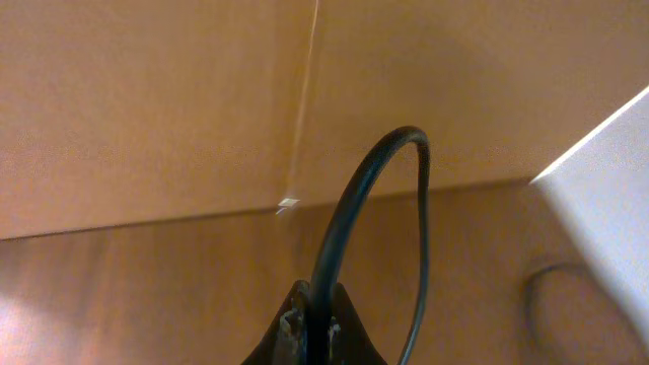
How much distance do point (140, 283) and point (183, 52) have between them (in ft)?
0.896

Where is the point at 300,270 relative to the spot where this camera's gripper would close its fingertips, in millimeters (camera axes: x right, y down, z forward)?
(-30, 76, 318)

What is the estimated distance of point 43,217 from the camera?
0.350 meters

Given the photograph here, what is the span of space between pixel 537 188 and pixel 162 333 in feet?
1.922

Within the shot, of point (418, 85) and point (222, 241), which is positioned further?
point (222, 241)

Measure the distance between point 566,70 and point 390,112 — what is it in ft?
0.657

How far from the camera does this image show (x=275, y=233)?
0.435 meters

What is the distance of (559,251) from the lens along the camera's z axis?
500 millimetres

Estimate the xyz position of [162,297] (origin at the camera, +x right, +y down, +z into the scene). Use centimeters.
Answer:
(-18.2, 12.8, 36.7)

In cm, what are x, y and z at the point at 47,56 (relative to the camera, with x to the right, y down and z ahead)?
(-17.7, -8.1, 20.7)

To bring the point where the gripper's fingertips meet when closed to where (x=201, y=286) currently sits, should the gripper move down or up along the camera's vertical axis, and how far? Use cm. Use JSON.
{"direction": "down", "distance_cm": 8.6}

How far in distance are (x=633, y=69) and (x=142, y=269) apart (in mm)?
615

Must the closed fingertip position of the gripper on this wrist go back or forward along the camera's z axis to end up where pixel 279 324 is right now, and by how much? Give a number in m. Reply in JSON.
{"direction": "back", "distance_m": 0.028}

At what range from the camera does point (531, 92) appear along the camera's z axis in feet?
1.217

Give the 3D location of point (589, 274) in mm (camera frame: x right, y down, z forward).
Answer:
(390, 134, 480)

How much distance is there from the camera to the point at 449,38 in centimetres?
27.7

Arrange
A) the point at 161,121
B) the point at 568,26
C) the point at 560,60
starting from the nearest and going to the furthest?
1. the point at 161,121
2. the point at 568,26
3. the point at 560,60

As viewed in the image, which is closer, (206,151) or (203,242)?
(206,151)

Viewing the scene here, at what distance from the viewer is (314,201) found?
0.456 m

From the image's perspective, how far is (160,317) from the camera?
355 mm

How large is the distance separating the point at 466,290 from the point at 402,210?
139 mm

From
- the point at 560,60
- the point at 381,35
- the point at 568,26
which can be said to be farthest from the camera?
the point at 560,60

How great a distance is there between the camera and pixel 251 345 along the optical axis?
0.357 m

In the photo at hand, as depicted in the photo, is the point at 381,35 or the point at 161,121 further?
the point at 161,121

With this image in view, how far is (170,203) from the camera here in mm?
384

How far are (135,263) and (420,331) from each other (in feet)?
1.145

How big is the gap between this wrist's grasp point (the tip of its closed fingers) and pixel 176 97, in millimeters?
228
